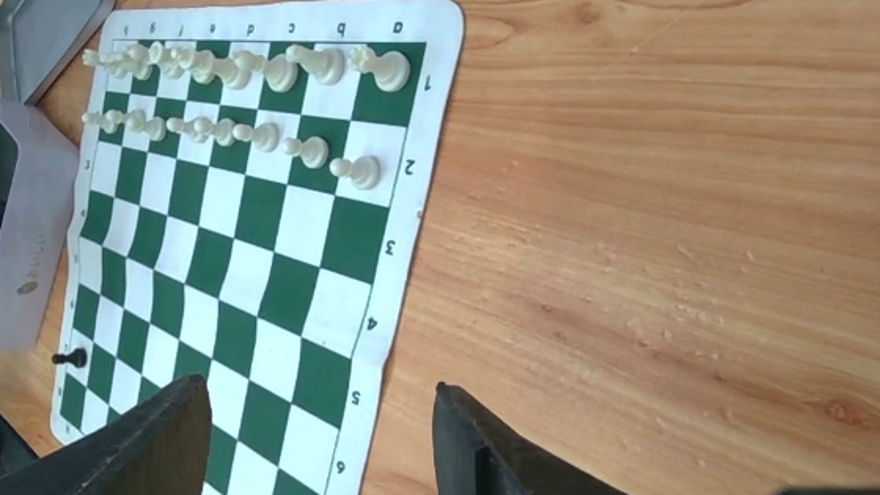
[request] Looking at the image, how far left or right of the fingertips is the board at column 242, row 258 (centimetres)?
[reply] left by 5.4 centimetres
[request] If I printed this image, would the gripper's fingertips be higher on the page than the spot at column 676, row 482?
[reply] yes
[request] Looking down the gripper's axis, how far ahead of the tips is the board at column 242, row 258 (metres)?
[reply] approx. 0.191 metres
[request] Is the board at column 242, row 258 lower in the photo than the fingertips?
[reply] no
